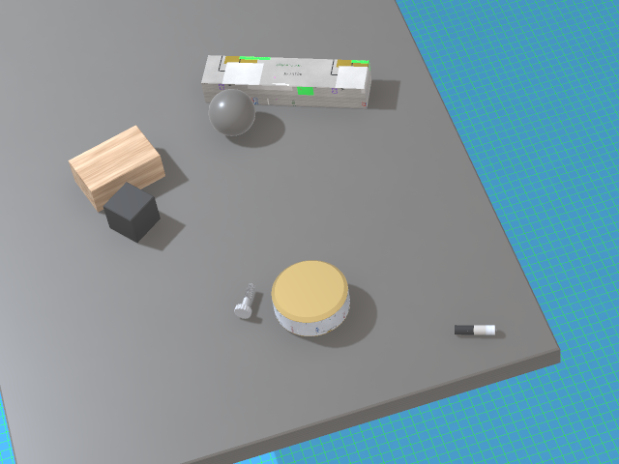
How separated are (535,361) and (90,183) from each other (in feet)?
1.84

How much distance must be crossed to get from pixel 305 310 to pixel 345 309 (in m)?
0.05

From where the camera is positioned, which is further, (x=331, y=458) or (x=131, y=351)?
(x=331, y=458)

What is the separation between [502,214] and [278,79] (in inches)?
40.03

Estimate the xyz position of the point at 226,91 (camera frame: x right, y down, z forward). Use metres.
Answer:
(-0.099, -0.168, 2.107)

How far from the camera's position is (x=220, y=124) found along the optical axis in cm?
210.0

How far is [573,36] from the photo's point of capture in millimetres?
3310

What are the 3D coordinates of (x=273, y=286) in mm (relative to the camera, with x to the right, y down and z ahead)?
(-40, 60, 1947)

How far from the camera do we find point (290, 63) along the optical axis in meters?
2.15

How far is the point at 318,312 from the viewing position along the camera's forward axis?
6.283 ft

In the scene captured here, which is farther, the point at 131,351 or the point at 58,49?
the point at 58,49

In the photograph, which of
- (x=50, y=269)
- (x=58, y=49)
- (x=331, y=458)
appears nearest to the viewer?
(x=50, y=269)

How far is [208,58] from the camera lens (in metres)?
2.17

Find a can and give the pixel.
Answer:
[310, 298]

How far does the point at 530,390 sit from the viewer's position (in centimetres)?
283.9

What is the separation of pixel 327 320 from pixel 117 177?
1.066ft

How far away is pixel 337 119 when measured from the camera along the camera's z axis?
6.998ft

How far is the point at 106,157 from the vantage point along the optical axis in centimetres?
208.2

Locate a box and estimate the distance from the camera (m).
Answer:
(290, 80), 2.130 m
